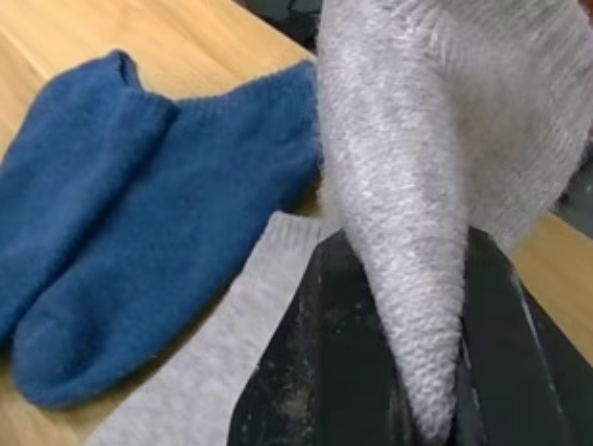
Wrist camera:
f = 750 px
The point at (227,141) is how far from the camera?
33.8 centimetres
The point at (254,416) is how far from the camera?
6.5 centimetres
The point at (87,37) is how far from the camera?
44.2 centimetres
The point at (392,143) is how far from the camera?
7.7 centimetres
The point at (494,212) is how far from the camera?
10.5 centimetres
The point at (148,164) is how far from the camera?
34.1 centimetres
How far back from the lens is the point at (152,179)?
33.6 centimetres
